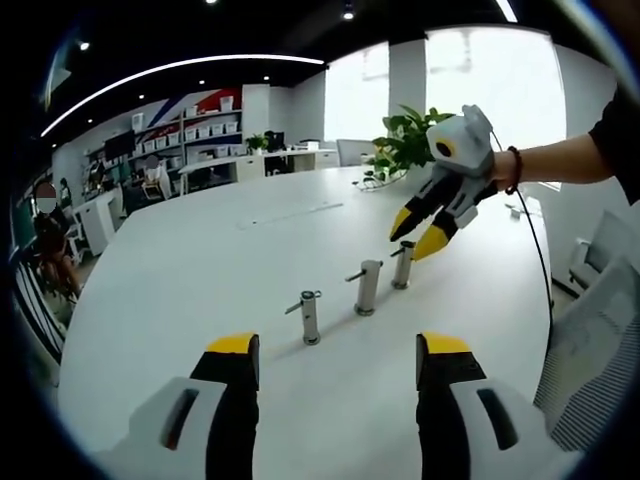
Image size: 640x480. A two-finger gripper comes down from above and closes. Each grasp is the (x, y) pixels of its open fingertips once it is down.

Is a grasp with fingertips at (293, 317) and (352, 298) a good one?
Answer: No

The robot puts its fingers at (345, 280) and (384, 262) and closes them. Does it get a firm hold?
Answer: No

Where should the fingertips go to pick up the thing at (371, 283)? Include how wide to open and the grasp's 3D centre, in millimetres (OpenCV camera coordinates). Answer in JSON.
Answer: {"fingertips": [[328, 297], [394, 282]], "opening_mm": 78, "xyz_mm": [32, 50, 222]}

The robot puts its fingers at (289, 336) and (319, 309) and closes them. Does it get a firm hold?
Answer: Yes

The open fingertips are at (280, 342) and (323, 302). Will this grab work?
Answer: Yes

